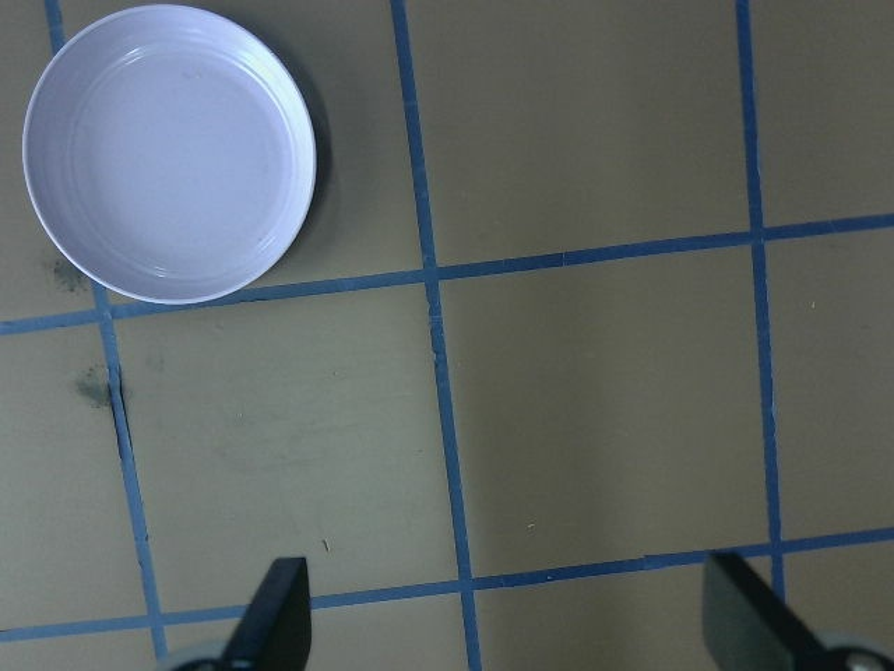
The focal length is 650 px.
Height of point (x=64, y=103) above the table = 0.017 meters
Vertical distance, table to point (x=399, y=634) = 0.000 meters
